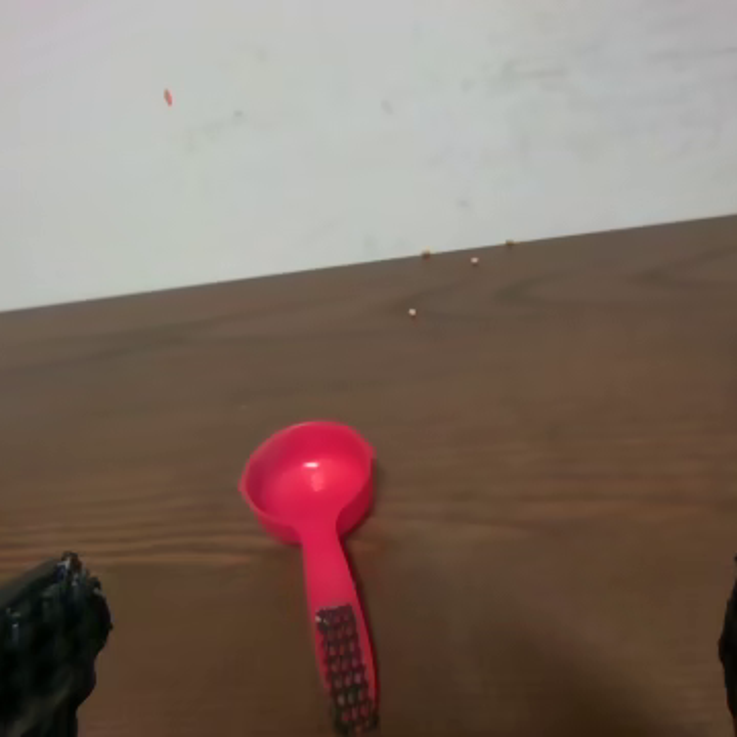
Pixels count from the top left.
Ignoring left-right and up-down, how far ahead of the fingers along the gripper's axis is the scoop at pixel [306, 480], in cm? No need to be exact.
22

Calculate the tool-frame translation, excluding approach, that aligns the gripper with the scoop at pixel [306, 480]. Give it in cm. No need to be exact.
left: 6, down: 14

